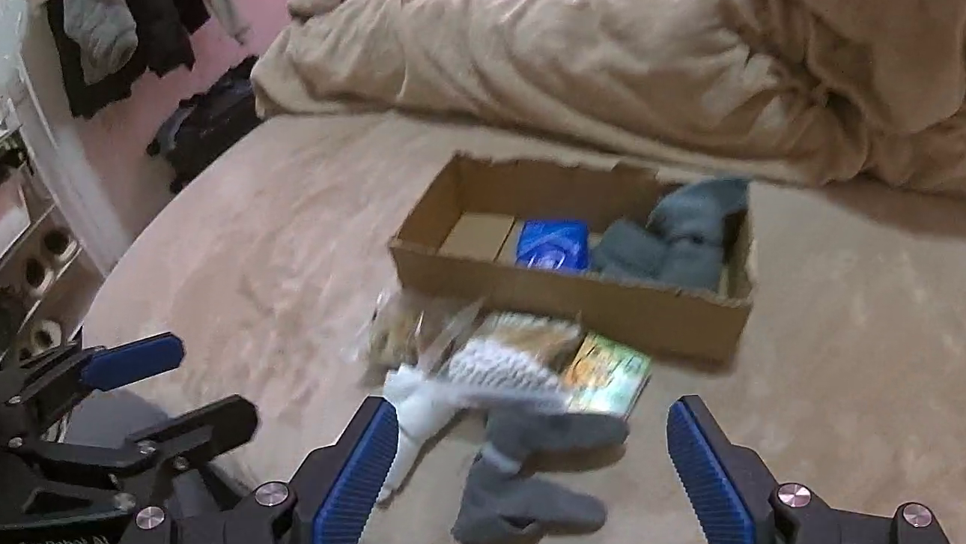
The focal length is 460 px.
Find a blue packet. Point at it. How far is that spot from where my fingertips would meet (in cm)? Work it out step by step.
Where the fingertips would meet: pixel (535, 407), depth ≈ 12.9 cm
Blue packet: pixel (558, 246), depth ≈ 36.8 cm
Ahead = object depth - fingertip depth = 36.8 - 12.9 = 23.9 cm
Right of the fingertips ≈ 2.0 cm
Down from the fingertips ≈ -6.3 cm
Straight-line distance = √(ahead² + right² + down²) = √(23.9² + 2.0² + (-6.3)²) = 24.8 cm
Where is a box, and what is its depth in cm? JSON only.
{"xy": [670, 317], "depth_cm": 28.6}
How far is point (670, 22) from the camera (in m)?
0.416
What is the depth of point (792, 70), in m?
0.434
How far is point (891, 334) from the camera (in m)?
0.307
